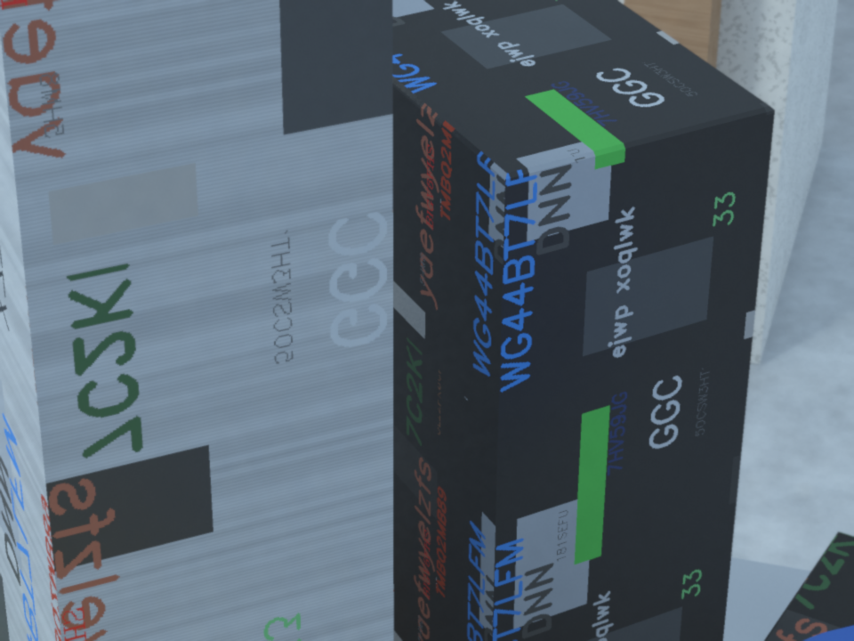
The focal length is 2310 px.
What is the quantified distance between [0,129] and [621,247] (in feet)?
0.52

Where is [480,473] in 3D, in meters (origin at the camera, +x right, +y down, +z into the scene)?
(0.011, 0.032, 0.485)

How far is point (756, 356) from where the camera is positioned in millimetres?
2432

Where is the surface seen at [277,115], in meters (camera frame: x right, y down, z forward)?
(-0.023, -0.031, 0.352)

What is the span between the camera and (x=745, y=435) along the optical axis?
2332 millimetres

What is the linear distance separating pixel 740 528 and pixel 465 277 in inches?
69.71

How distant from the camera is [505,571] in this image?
0.49 m

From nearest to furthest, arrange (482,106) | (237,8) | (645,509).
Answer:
(237,8), (482,106), (645,509)

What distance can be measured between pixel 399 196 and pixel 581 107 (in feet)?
0.15

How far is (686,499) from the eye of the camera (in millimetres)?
511

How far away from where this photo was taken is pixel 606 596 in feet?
1.68

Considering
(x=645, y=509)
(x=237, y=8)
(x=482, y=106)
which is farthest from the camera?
(x=645, y=509)

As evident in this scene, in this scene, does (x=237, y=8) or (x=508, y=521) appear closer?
(x=237, y=8)

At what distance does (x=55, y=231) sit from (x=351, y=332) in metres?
0.06

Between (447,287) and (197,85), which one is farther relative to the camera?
(447,287)

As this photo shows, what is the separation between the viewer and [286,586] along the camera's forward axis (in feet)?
1.31

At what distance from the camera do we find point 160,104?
0.34 m

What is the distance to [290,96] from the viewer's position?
0.35 meters

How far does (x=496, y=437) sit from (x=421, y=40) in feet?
0.28

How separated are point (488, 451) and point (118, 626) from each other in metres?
0.11

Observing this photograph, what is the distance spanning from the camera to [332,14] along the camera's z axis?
0.35 m

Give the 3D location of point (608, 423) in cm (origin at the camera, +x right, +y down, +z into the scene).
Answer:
(3.8, 2.2, 48.7)
